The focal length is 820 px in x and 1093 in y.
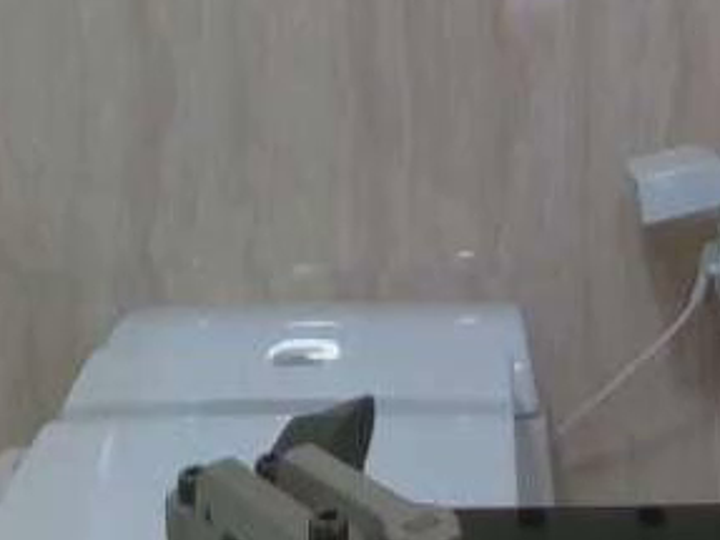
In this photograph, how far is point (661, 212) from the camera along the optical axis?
806mm

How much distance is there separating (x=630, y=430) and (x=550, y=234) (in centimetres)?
20.8

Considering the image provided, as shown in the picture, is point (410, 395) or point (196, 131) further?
point (196, 131)

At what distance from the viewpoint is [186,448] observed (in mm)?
686

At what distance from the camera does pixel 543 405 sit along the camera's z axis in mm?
991

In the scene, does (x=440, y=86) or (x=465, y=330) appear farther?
(x=440, y=86)

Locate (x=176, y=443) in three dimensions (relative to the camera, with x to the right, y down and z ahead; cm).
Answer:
(-13.6, 9.9, 69.1)

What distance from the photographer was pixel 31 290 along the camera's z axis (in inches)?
41.05

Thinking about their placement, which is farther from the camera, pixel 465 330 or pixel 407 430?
pixel 465 330

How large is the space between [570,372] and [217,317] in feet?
1.35

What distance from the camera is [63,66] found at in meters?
0.99

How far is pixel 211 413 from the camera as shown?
2.348 feet

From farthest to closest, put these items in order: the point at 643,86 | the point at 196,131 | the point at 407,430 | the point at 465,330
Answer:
the point at 196,131 > the point at 643,86 > the point at 465,330 > the point at 407,430

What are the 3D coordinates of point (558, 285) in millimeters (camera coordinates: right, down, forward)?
(240, 14, 970)

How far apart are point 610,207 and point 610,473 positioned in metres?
0.25

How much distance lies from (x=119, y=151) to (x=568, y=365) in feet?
1.82

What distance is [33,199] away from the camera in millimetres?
1026

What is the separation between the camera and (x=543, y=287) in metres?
0.97

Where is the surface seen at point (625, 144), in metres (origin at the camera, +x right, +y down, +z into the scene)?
(0.317, -0.112, 0.933)

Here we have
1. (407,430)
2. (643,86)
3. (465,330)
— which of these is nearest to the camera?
(407,430)

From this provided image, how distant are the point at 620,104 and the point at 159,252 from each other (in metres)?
0.56

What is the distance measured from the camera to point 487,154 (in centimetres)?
95.6

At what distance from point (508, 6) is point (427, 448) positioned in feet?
1.47
